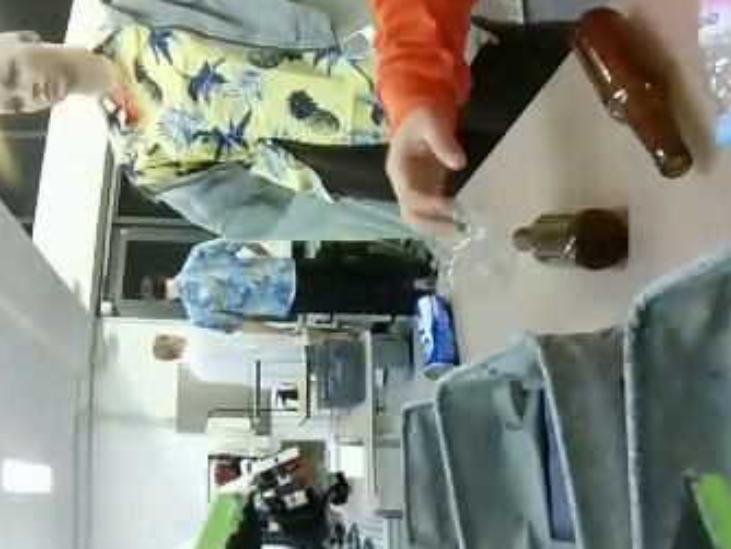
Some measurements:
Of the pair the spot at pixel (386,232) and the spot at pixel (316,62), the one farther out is the spot at pixel (386,232).
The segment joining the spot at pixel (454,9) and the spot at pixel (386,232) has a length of 0.9 m.
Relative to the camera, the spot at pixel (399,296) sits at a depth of 4.7 m.
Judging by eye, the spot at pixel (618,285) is 0.7 m from the camera.
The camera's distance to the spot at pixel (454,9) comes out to 0.7 m.
